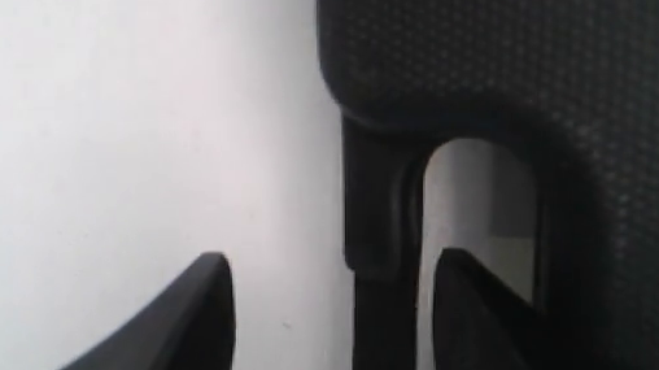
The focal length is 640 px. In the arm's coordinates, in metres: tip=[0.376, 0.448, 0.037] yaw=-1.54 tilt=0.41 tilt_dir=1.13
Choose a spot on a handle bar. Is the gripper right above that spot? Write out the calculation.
Handle bar: at (382, 222)
Spot straight below the gripper: (390, 262)
Offset right in the picture ≈ 0.010 m
Offset up in the picture ≈ 0.023 m
Picture right, in the arm's axes = (cos(yaw), sin(yaw)) = (cos(-1.54), sin(-1.54)) = (0.031, -1.000)
Picture up, in the arm's axes = (-sin(yaw), cos(yaw)) = (1.000, 0.031)
Move = offset right × picture right + offset up × picture up = 0.010 × (0.031, -1.000) + 0.023 × (1.000, 0.031) = (0.023, -0.009) m
Goal = tip + move = (0.376, 0.448) + (0.023, -0.009) = (0.399, 0.439) m
Distance to move = √(0.023² + (-0.009)²) = 0.025 m
Lined up (within 0.02 m)? 0.025 ≥ 0.02, so no
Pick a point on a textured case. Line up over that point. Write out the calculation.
Textured case: at (531, 3)
Spot straight below the gripper: (390, 262)
Offset right in the picture ≈ 0.033 m
Offset up in the picture ≈ 0.059 m
Picture right, in the arm's axes = (cos(yaw), sin(yaw)) = (cos(-1.54), sin(-1.54)) = (0.031, -1.000)
Picture up, in the arm's axes = (-sin(yaw), cos(yaw)) = (1.000, 0.031)
Move = offset right × picture right + offset up × picture up = 0.033 × (0.031, -1.000) + 0.059 × (1.000, 0.031) = (0.060, -0.031) m
Goal = tip + move = (0.376, 0.448) + (0.060, -0.031) = (0.436, 0.417) m
Distance to move = √(0.060² + (-0.031)²) = 0.068 m
Already lined up (within 0.02 m)? 0.068 ≥ 0.02, so no
